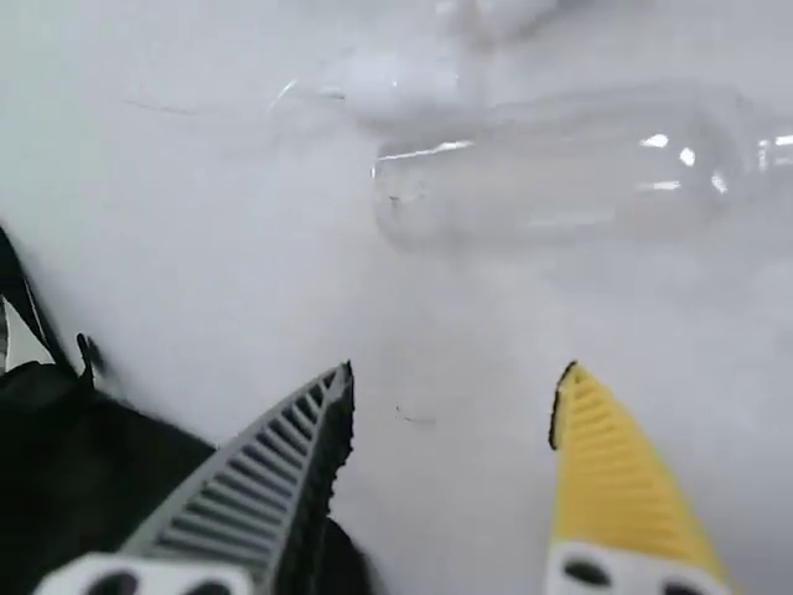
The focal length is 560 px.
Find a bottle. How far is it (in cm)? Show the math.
Position in the image: (639, 164)
Endpoints: (578, 93), (588, 238)
Apparent size = √((588 − 578)² + (238 − 93)²) = 145 px
Actual size ≈ 4.5 cm
Depth = focal length × actual size / apparent size = 560 × 4.5 / 145 = 17.4 cm
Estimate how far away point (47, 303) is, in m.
0.44
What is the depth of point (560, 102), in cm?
17.3
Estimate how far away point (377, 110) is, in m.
0.20
